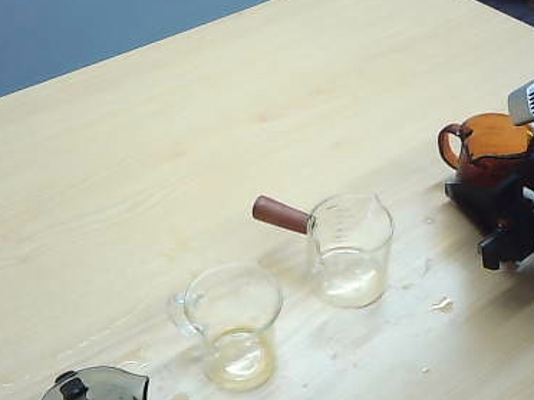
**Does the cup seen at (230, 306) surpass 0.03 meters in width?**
yep

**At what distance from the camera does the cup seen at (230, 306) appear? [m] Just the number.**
0.473

